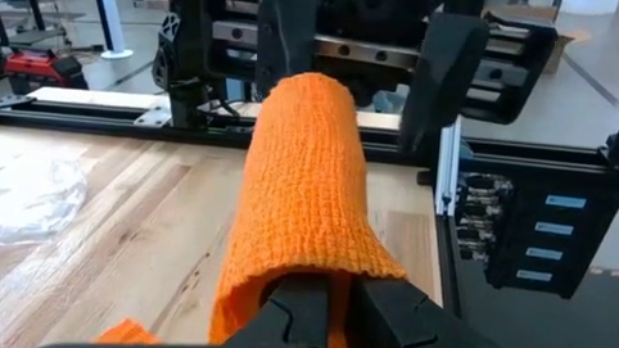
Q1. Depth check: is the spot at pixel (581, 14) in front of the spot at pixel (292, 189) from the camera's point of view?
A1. no

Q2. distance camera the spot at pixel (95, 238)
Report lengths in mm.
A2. 434 millimeters

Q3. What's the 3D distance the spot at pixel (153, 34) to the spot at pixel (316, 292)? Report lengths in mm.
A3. 4755 millimeters

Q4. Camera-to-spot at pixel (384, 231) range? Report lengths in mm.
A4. 458 millimeters

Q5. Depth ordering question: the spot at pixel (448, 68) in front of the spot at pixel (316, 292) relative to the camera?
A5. no

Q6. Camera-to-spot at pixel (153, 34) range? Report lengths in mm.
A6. 4298 millimeters

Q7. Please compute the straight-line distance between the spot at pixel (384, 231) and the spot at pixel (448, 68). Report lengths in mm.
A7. 283 millimeters

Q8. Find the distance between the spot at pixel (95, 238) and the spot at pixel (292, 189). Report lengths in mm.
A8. 402 millimeters

